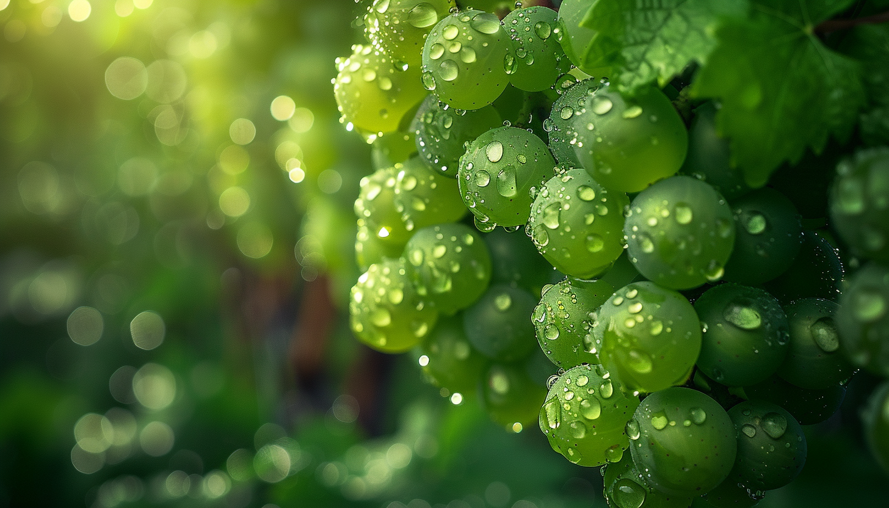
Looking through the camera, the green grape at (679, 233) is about 15 cm away.
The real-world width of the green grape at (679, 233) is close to 2 cm.
